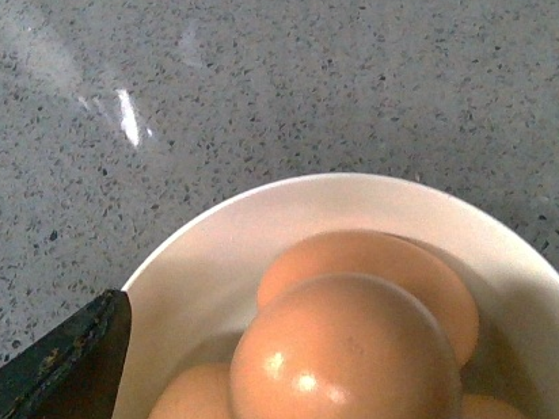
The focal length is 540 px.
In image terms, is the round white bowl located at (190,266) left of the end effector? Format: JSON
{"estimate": true}

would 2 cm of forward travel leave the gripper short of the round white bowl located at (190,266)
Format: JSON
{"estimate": true}

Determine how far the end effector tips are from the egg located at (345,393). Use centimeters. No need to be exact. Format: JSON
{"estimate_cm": 2}

